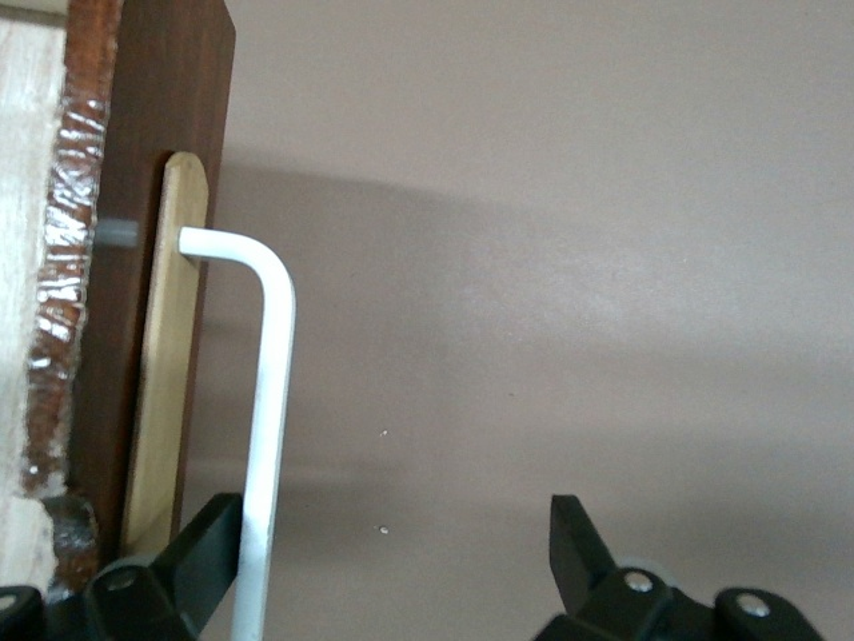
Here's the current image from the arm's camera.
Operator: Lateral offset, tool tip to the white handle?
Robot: left by 4.9 cm
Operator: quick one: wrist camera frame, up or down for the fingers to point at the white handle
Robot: up
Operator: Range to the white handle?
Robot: 13.4 cm
